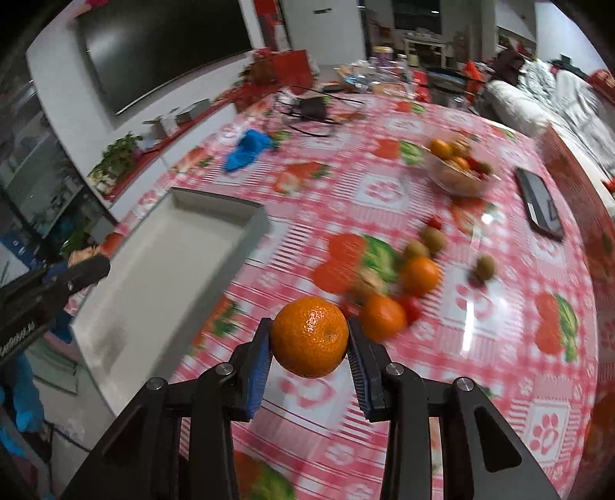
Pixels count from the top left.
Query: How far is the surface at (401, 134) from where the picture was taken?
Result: 37.4 centimetres, roughly.
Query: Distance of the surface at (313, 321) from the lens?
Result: Roughly 9.6 centimetres.
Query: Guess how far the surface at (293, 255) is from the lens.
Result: Around 24.9 centimetres.
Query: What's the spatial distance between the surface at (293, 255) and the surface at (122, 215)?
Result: Roughly 155.9 centimetres.
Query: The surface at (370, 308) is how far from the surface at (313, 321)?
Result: The distance is about 9.1 centimetres.
